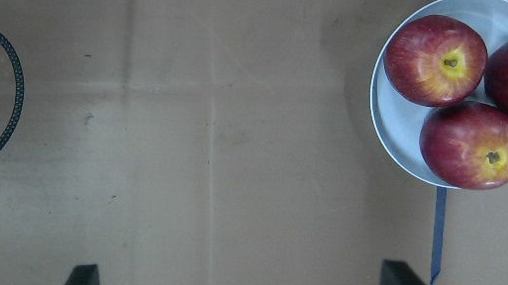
Is the apple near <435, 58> in the direction the gripper goes when it moves right in the camera image?

Yes

Suppose a grasp at the current spot misses the apple. Seen from the camera, which side of the apple did the empty grasp land on, left or right?

Left

Someone directly in front of the camera, looking back at it, wants to face the plate near <490, 14>. Should they turn left or right?

Left

